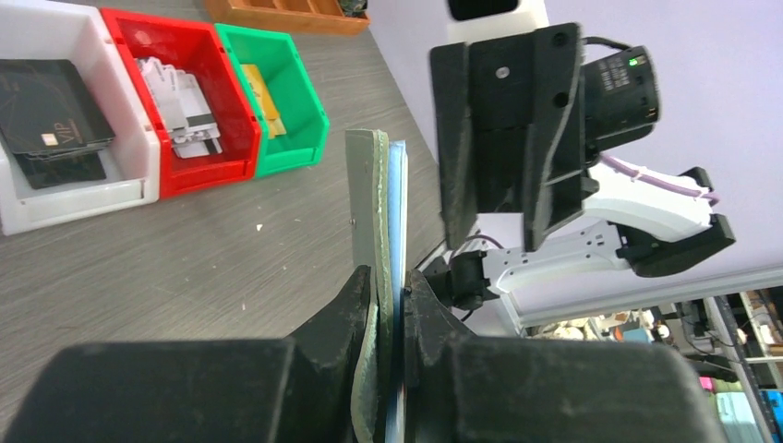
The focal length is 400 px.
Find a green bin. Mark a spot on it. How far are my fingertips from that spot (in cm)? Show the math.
Where the fingertips would meet: pixel (384, 272), depth ≈ 14.9 cm
Green bin: pixel (262, 48), depth ≈ 54.1 cm
Ahead = object depth - fingertip depth = 54.1 - 14.9 = 39.2 cm
Right of the fingertips ≈ -17.2 cm
Down from the fingertips ≈ -25.7 cm
Total distance = √(ahead² + right² + down²) = √(39.2² + (-17.2)² + (-25.7)²) = 49.9 cm
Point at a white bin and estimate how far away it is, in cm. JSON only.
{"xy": [50, 29], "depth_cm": 35.2}
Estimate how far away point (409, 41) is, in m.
0.874
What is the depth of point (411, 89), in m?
0.906
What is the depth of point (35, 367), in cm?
32.0
